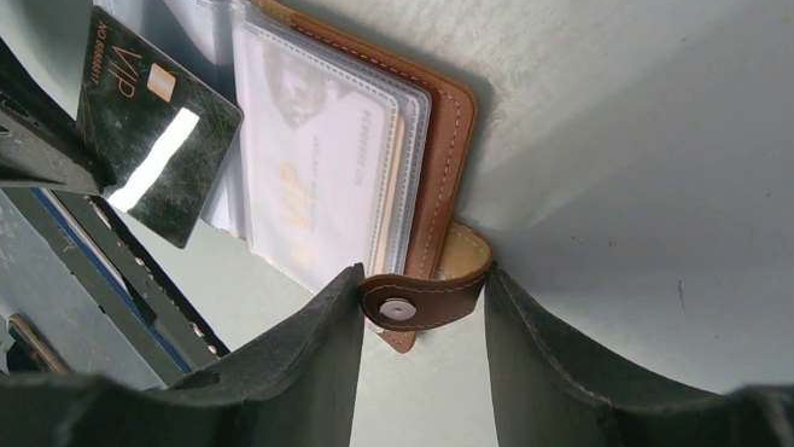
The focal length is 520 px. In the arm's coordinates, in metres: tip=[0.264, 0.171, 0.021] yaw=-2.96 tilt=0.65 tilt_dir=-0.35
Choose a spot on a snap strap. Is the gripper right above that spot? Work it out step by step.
Snap strap: at (420, 302)
Spot straight below the gripper: (431, 269)
Error right in the image ≈ 0.008 m (measured parallel to the ground, though from here the point appears left of the landing spot)
Error up in the image ≈ 0.005 m (measured parallel to the ground, though from here the point appears below the landing spot)
Image right, in the arm's axes = (cos(yaw), sin(yaw)) = (cos(-2.96), sin(-2.96)) = (-0.984, -0.181)
Image up, in the arm's axes = (-sin(yaw), cos(yaw)) = (0.181, -0.984)
Move = error right × image right + error up × image up = 0.008 × (-0.984, -0.181) + 0.005 × (0.181, -0.984) = (-0.007, -0.006) m
Goal = tip + move = (0.264, 0.171) + (-0.007, -0.006) = (0.257, 0.165) m
Length of the move = √((-0.007)² + (-0.006)²) = 0.009 m
Lined up (within 0.02 m)? 0.009 < 0.02, so yes
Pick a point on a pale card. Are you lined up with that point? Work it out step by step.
Pale card: at (311, 193)
Spot straight below the gripper: (431, 269)
Error right in the image ≈ -0.041 m
Error up in the image ≈ 0.014 m
Image right, in the arm's axes = (cos(yaw), sin(yaw)) = (cos(-2.96), sin(-2.96)) = (-0.984, -0.181)
Image up, in the arm's axes = (-sin(yaw), cos(yaw)) = (0.181, -0.984)
Move = error right × image right + error up × image up = -0.041 × (-0.984, -0.181) + 0.014 × (0.181, -0.984) = (0.043, -0.006) m
Goal = tip + move = (0.264, 0.171) + (0.043, -0.006) = (0.307, 0.165) m
Length of the move = √(0.043² + (-0.006)²) = 0.043 m
Lined up (within 0.02 m)? 0.043 ≥ 0.02, so no
